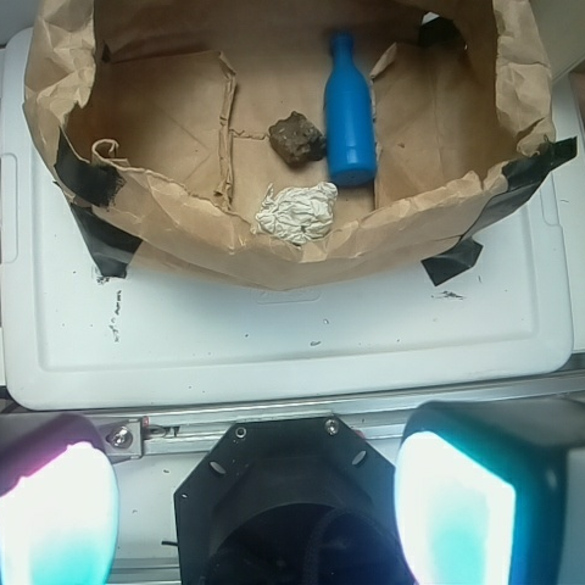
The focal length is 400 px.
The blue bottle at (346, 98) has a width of 3 cm.
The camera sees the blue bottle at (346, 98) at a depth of 27 cm.
